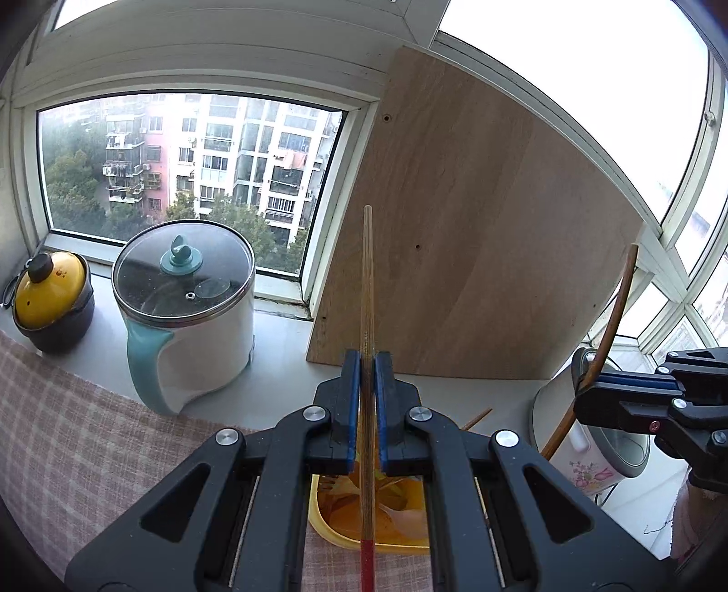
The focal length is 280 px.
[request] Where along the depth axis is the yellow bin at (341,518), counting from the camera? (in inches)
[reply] ~8.8in
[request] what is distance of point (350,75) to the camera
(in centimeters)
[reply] ~22.4cm
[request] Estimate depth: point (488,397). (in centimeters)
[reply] ~43.9cm
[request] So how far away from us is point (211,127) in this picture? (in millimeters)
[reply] ~294mm
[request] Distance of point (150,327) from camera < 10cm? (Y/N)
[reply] N
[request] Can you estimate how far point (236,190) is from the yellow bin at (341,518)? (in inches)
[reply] ~17.6in
